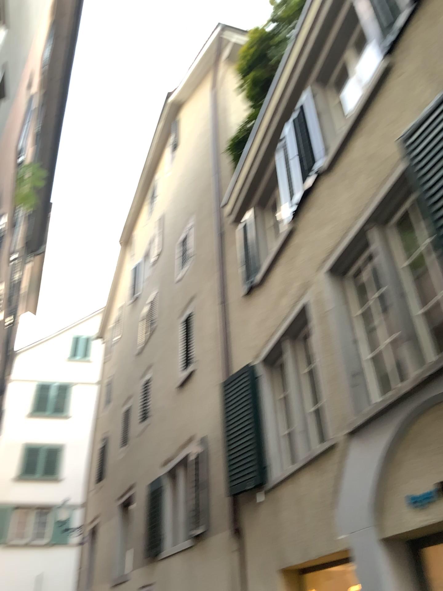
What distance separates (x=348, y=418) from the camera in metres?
4.45

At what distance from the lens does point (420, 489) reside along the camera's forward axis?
337cm

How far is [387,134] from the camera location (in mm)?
4297

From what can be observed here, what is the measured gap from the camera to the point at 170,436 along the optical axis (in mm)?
4168

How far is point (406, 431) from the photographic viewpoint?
3.62 metres

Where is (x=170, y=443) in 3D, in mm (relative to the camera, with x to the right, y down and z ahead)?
(-426, 1231, 4082)

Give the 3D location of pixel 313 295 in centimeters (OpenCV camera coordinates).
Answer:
(92, 2, 500)

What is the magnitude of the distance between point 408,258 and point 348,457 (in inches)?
69.3

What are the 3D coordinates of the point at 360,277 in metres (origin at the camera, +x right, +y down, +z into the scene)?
(1.31, -0.16, 4.71)

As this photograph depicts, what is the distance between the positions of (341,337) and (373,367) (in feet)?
1.49

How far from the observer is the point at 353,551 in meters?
4.10

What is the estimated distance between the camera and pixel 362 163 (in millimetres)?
4703

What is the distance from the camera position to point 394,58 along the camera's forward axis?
14.5ft

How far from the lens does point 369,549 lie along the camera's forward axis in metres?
3.87
